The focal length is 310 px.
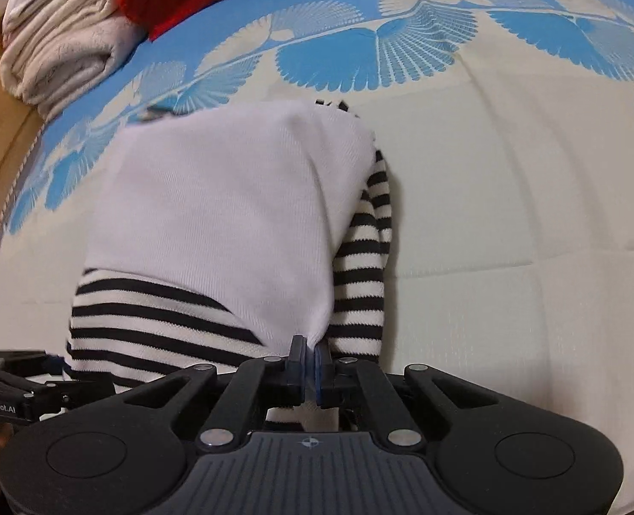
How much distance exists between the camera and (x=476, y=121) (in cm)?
23.0

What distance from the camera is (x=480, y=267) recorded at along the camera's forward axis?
0.190 metres

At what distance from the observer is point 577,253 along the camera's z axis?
166mm

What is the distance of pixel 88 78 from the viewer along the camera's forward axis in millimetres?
706

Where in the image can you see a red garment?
[143,5]

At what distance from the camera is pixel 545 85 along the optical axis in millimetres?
220

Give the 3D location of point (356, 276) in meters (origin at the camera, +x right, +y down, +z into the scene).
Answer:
(0.021, 0.010, 0.167)

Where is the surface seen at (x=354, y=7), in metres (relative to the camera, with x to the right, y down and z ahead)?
(0.059, -0.380, 0.375)

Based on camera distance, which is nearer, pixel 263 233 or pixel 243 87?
pixel 263 233

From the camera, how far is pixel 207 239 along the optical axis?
0.158 meters

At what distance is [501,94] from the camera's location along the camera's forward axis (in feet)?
0.760

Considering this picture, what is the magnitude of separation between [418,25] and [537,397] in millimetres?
406

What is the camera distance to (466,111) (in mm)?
238

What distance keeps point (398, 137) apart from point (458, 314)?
15.2cm

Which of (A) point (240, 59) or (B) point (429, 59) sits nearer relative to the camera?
(B) point (429, 59)

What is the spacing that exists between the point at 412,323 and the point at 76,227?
491 mm

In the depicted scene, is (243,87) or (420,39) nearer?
(420,39)

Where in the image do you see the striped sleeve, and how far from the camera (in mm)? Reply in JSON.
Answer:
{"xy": [366, 261], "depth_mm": 170}

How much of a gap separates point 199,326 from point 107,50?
95.3 centimetres
